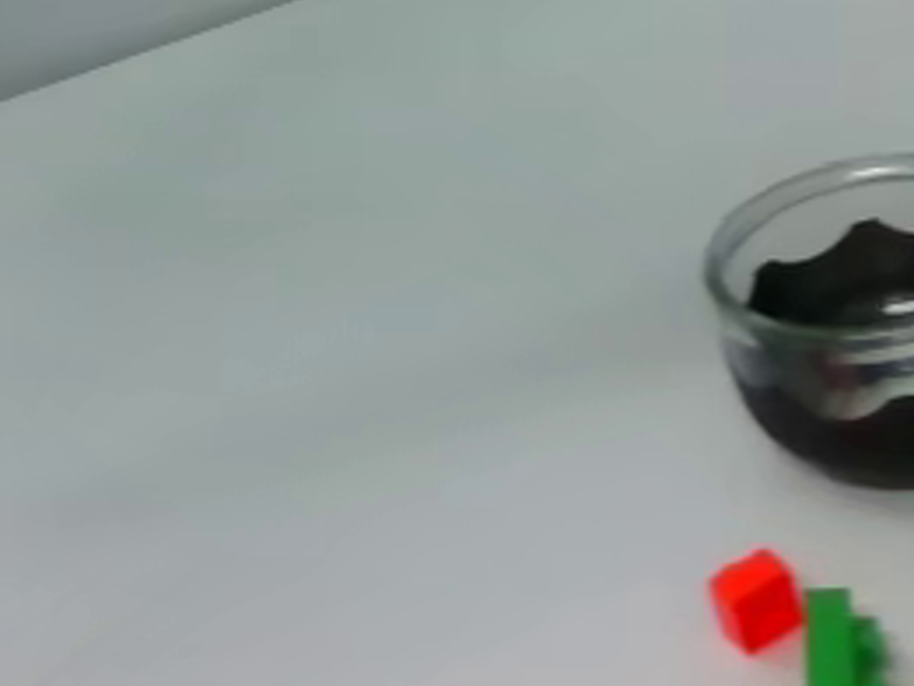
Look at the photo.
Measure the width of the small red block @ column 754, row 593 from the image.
18 millimeters

